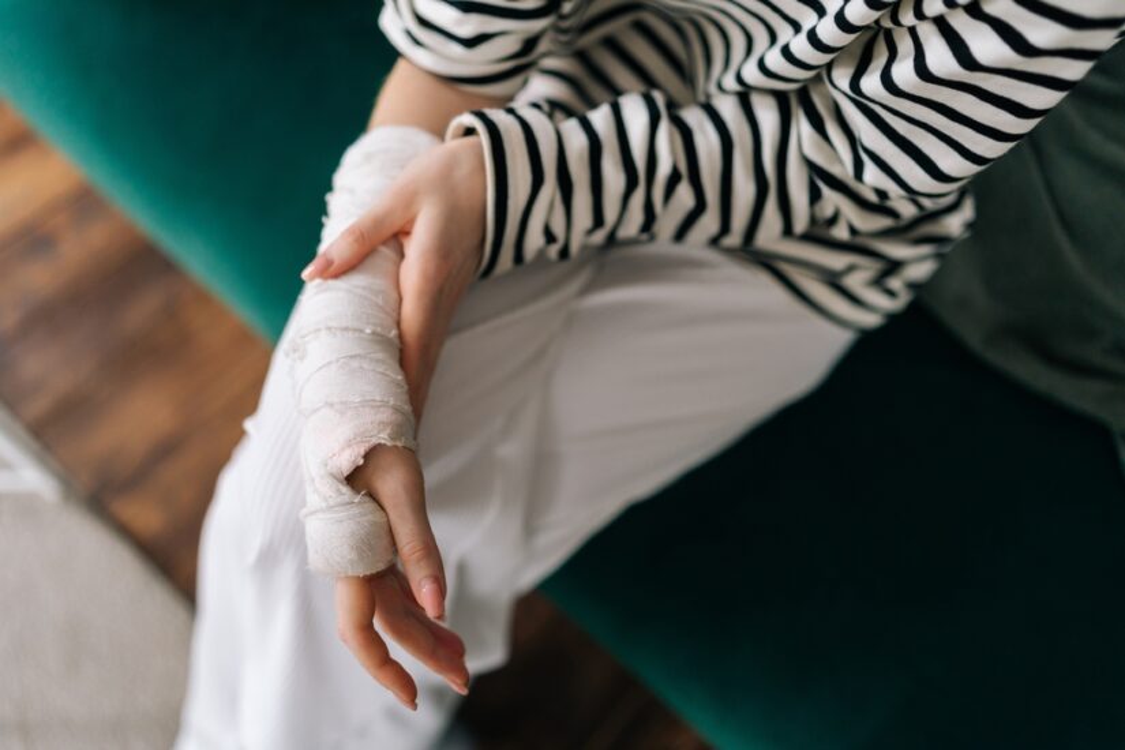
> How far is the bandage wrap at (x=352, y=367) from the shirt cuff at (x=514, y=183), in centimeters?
15.3 centimeters
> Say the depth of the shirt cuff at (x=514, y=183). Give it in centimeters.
84.4 centimeters
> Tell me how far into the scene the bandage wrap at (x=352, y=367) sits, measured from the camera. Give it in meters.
0.781 meters
